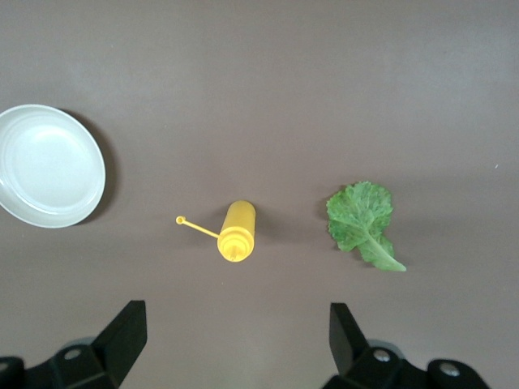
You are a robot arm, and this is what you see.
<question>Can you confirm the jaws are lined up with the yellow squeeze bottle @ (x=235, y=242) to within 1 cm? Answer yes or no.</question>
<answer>no</answer>
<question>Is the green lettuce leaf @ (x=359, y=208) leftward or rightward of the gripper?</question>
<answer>right</answer>
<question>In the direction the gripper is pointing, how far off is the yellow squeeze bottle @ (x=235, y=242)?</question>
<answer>22.5 cm</answer>
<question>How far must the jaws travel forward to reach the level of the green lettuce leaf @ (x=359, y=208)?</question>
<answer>35.2 cm</answer>
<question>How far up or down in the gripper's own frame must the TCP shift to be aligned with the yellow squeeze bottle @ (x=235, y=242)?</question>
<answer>down by 2.5 cm</answer>
